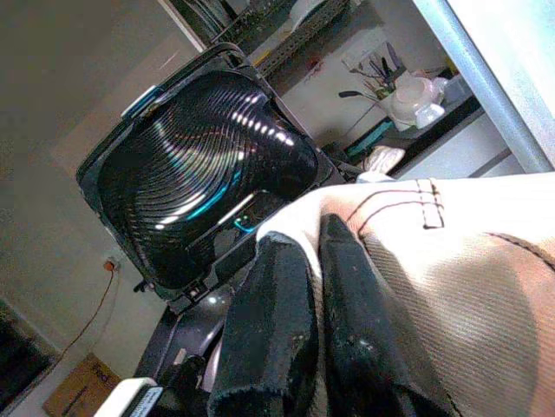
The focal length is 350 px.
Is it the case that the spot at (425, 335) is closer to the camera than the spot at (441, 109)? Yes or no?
Yes
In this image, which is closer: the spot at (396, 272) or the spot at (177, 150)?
The spot at (396, 272)
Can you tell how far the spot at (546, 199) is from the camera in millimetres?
About 101 mm
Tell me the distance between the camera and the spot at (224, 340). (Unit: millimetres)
About 63 mm
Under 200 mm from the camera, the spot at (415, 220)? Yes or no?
Yes
